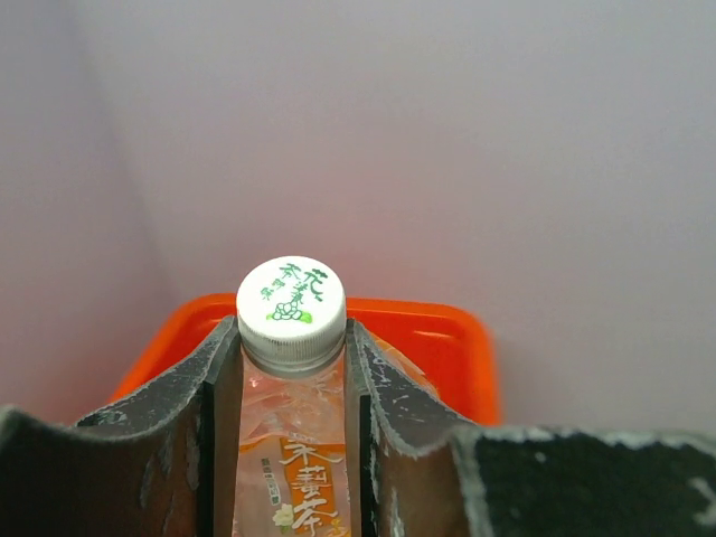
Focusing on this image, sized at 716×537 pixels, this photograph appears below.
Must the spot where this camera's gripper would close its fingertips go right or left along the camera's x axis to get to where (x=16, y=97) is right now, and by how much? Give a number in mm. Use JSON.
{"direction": "left", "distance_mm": 274}

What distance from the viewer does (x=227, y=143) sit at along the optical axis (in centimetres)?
50.5

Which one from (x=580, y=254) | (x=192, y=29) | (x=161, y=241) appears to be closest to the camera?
(x=192, y=29)

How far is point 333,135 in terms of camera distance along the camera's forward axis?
478mm

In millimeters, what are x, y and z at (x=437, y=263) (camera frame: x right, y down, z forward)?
(86, -5, 538)

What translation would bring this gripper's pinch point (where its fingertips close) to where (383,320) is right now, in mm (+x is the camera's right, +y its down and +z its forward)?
(41, 31, 311)

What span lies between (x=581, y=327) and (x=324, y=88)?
0.37 meters

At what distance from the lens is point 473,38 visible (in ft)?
1.34

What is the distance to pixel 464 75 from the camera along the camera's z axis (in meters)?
0.43

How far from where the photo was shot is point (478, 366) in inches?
15.39

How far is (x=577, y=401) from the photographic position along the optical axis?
60.5 centimetres

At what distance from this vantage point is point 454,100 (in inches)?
17.28

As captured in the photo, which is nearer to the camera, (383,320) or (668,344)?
(383,320)

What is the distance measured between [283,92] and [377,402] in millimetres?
432

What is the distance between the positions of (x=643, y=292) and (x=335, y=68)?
1.241 feet

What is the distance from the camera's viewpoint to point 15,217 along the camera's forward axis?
389 mm

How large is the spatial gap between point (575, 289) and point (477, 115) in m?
0.21

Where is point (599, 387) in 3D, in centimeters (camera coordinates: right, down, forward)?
(28.2, 14.1, 58.9)

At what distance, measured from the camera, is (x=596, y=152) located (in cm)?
44.3

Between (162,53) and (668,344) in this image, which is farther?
(668,344)

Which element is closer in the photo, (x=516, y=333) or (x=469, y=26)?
(x=469, y=26)

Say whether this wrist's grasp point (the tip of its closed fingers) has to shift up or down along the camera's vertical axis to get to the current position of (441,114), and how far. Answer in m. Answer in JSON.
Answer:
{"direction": "up", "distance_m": 0.159}

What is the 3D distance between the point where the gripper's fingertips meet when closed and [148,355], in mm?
325

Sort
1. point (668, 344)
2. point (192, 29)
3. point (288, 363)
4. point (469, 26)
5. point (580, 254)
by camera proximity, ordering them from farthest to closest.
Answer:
point (668, 344), point (580, 254), point (192, 29), point (469, 26), point (288, 363)

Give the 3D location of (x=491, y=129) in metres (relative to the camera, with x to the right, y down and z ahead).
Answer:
(0.120, -0.126, 0.447)

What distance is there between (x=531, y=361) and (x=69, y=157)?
0.55m

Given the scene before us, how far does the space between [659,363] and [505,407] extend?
18.1 cm
